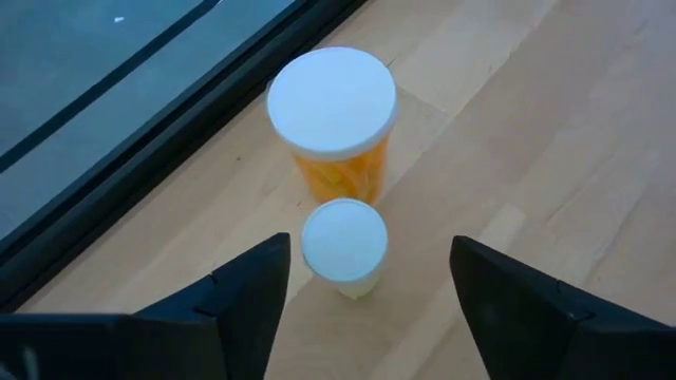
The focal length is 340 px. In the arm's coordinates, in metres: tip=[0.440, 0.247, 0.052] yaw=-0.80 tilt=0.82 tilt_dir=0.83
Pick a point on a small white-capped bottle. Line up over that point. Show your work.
Small white-capped bottle: pixel (345, 245)
Spot straight below the gripper: (372, 252)
Offset right in the picture: about -0.008 m
Offset up in the picture: about 0.000 m
Picture right, in the arm's axes = (cos(yaw), sin(yaw)) = (cos(-0.80), sin(-0.80)) = (0.697, -0.717)
Picture up, in the arm's axes = (-sin(yaw), cos(yaw)) = (0.717, 0.697)
Move = offset right * picture right + offset up * picture up = -0.008 * (0.697, -0.717) + 0.000 * (0.717, 0.697) = (-0.006, 0.006) m
New position = tip + move = (0.440, 0.247) + (-0.006, 0.006) = (0.434, 0.253) m
Length of the move = sqrt((-0.006)^2 + 0.006^2) = 0.008 m
Lined up before moving (within 0.02 m)? 0.008 < 0.02, so yes
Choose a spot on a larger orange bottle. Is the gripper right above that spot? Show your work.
Larger orange bottle: pixel (333, 116)
Spot straight below the gripper: (372, 252)
Offset right in the picture: about -0.012 m
Offset up in the picture: about 0.044 m
Picture right, in the arm's axes = (cos(yaw), sin(yaw)) = (cos(-0.80), sin(-0.80)) = (0.697, -0.717)
Picture up, in the arm's axes = (-sin(yaw), cos(yaw)) = (0.717, 0.697)
Move = offset right * picture right + offset up * picture up = -0.012 * (0.697, -0.717) + 0.044 * (0.717, 0.697) = (0.023, 0.039) m
New position = tip + move = (0.440, 0.247) + (0.023, 0.039) = (0.463, 0.286) m
Length of the move = sqrt(0.023^2 + 0.039^2) = 0.045 m
Lined up (within 0.02 m)? 0.045 >= 0.02, so no
